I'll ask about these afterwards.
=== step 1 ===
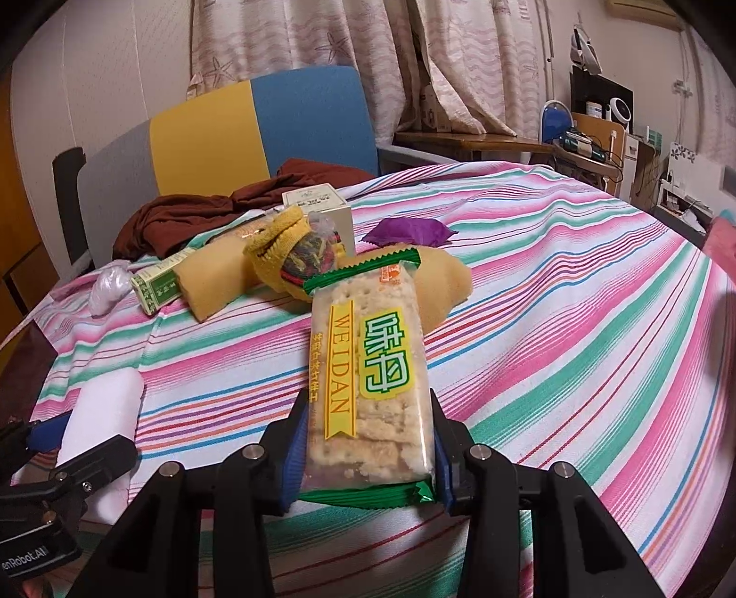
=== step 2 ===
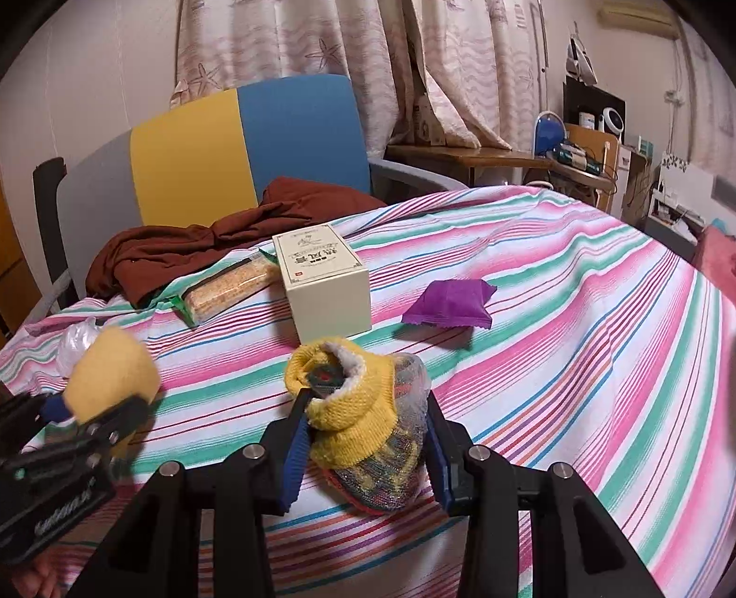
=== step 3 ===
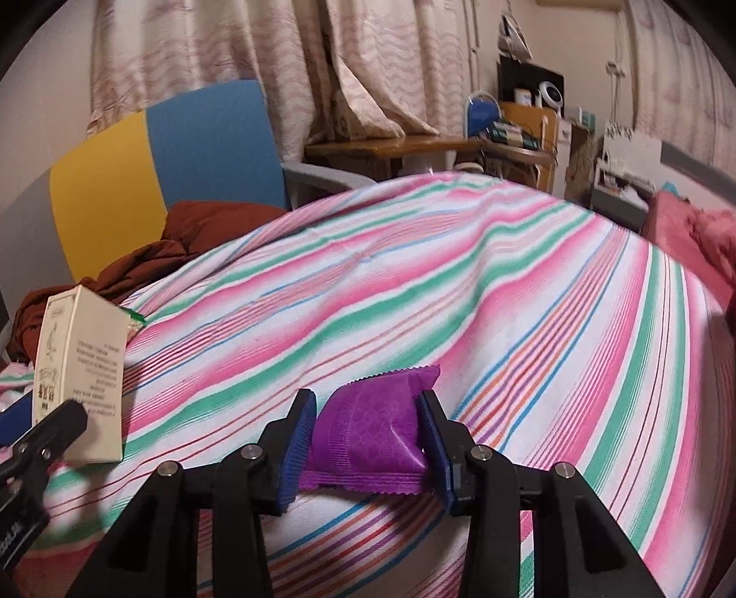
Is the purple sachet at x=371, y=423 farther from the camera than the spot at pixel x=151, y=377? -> no
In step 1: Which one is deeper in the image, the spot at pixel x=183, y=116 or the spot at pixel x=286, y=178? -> It would be the spot at pixel x=183, y=116.
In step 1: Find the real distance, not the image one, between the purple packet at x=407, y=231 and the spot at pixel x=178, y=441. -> About 20.8 cm, straight-line.
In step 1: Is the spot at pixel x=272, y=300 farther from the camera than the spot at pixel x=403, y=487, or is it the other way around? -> It would be the spot at pixel x=272, y=300.
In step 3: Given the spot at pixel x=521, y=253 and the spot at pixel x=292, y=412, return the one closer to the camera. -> That would be the spot at pixel x=292, y=412.
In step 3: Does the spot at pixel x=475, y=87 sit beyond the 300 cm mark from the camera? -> no
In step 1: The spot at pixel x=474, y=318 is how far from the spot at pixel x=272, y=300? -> 14.3 cm
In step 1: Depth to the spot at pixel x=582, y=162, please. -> Estimated at 111.2 cm.
